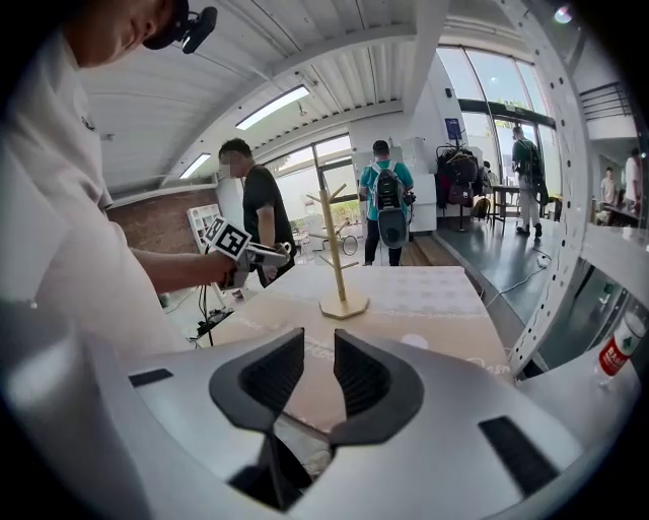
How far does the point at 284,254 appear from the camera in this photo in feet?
1.36

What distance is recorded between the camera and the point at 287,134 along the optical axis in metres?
3.08

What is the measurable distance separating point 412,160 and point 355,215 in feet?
5.52

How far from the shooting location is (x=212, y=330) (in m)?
0.43

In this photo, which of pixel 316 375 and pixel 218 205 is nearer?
pixel 316 375

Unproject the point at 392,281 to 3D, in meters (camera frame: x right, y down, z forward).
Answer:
(0.249, 0.091, 0.521)

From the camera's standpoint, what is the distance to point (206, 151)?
2.59 metres

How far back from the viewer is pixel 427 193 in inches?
90.85

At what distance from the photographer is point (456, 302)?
34.6cm

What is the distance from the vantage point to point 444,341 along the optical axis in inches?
10.14

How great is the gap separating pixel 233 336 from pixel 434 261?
2131 mm

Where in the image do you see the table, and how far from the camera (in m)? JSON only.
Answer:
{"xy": [427, 296], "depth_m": 0.406}

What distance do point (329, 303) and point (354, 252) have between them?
240.1 cm

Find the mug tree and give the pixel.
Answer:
(338,254)

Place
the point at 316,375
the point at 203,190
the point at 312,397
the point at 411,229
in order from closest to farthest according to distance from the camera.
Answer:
the point at 312,397
the point at 316,375
the point at 411,229
the point at 203,190

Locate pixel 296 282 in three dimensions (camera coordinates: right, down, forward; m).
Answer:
(-0.119, 0.116, 0.665)

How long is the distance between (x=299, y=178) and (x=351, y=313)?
4030mm

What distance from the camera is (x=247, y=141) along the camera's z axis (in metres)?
2.93

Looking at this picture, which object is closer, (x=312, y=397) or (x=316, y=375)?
(x=312, y=397)
